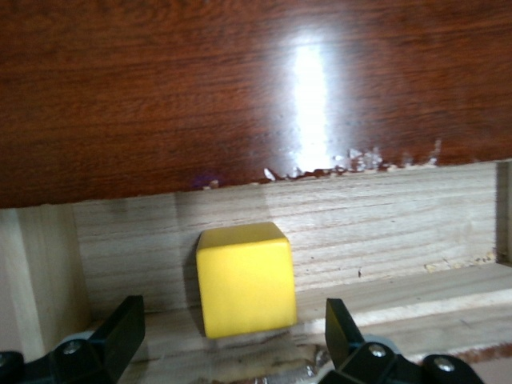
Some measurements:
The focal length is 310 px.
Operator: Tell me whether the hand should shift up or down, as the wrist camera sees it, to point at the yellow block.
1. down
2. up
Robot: 2
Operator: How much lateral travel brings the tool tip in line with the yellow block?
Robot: 0.4 cm right
